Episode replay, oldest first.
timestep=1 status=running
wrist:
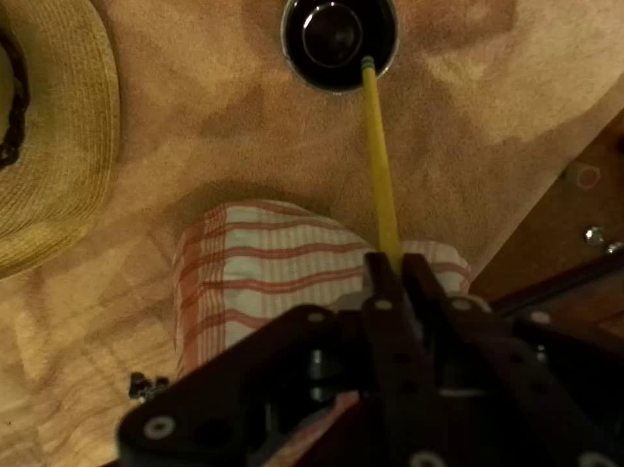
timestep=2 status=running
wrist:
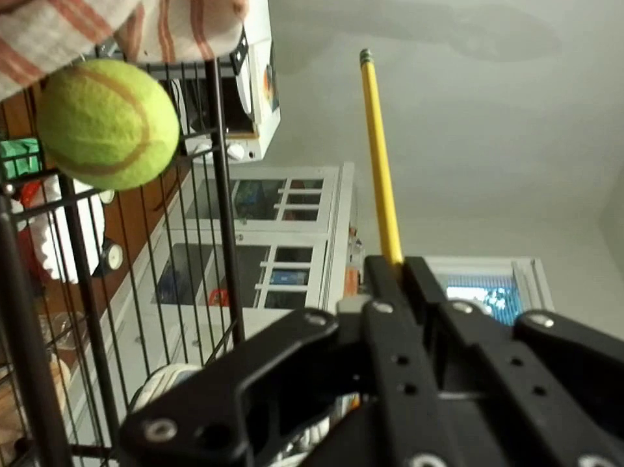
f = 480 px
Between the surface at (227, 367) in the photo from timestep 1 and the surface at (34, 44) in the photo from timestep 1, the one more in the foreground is the surface at (227, 367) in the photo from timestep 1.
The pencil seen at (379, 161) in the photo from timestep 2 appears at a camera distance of twenty centimetres.
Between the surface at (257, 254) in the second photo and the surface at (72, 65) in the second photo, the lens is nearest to the surface at (72, 65) in the second photo.
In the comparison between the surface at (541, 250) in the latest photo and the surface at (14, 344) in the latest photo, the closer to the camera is the surface at (14, 344) in the latest photo.
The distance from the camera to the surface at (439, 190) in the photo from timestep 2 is two hundred eighty-eight centimetres.
